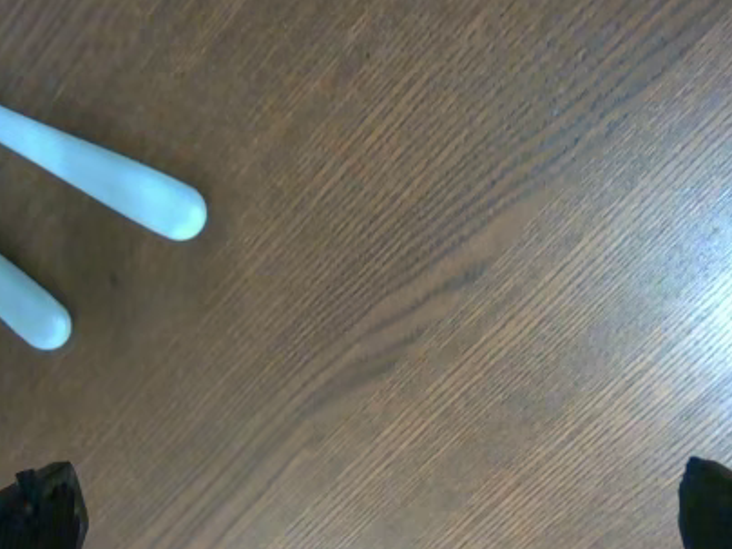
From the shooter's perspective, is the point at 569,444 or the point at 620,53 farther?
the point at 569,444

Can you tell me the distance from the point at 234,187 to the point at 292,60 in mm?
53

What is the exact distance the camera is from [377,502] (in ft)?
0.816

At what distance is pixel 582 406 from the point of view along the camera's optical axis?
23.5cm

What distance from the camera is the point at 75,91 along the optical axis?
0.747ft

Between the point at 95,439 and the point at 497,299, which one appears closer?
the point at 497,299

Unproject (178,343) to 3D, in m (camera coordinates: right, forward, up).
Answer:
(-0.077, 0.242, -0.028)

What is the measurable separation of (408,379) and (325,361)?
0.035m

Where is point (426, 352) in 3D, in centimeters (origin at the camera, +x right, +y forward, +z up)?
(2.4, 23.6, -3.1)

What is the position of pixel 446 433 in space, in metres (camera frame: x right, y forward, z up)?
(0.033, 0.241, -0.066)

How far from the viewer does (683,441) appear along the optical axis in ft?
0.769

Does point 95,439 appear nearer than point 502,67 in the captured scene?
No

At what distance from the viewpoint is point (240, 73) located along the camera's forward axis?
0.729ft

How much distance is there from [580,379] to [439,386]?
0.184ft

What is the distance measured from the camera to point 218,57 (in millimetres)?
222

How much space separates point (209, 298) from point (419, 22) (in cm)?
13.3

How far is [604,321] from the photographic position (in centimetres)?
22.8

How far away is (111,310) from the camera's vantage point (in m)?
0.242

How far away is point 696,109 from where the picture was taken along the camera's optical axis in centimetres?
21.3

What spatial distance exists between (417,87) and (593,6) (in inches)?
2.67

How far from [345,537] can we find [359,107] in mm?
179
